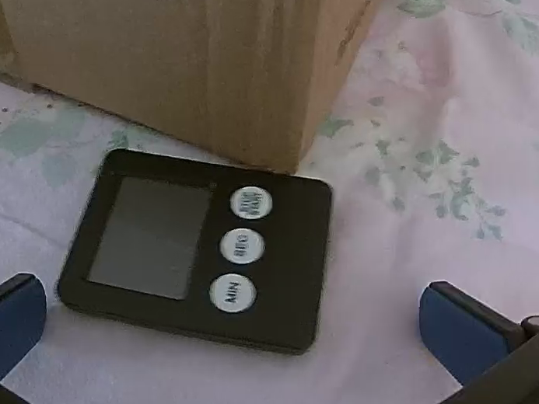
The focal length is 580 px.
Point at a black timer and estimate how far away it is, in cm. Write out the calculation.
Pixel: (177, 246)
Edges: (77, 229), (324, 269)
Span in pixels = √((324 − 77)² + (269 − 229)²) = 250 px
True span ≈ 6.8 cm
Distance = focal length × true span / span in pixels = 580 × 6.8 / 250 = 15.8 cm
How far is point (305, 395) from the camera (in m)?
0.14
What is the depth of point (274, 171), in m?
0.17
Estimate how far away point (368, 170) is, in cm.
17.8
